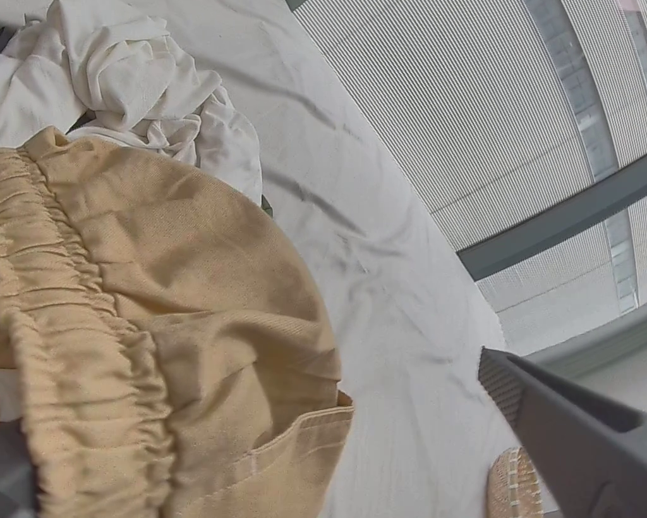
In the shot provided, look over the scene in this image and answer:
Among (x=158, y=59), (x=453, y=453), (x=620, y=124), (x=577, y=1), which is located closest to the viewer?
(x=158, y=59)

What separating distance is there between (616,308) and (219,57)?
2.225 metres

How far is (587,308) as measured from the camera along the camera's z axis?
153.8 cm

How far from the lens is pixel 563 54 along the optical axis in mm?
891

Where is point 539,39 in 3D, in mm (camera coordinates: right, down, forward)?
(802, -758, 878)

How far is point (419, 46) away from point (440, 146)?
1.310 feet

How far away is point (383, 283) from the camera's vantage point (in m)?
0.588

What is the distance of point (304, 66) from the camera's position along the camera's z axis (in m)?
0.720

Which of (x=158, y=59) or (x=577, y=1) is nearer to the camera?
(x=158, y=59)

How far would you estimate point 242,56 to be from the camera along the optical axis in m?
0.475

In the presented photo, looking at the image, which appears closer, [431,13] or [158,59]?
[158,59]

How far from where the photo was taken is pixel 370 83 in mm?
1079

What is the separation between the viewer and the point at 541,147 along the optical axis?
113.9cm

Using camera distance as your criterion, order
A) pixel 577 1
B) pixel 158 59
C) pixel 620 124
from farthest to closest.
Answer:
pixel 620 124 → pixel 577 1 → pixel 158 59

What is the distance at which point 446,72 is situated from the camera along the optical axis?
1.013 m

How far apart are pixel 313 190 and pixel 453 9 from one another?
36.91 inches

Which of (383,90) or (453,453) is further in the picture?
(383,90)

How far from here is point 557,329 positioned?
1.655m

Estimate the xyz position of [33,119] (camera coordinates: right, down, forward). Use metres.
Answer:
(-0.181, -0.077, 0.148)

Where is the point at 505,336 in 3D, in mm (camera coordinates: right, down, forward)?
(1032, 471, 1747)

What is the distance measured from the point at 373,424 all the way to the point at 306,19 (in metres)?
1.182

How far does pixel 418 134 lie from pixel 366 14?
1.624 feet

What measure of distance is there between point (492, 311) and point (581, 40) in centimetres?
129.9
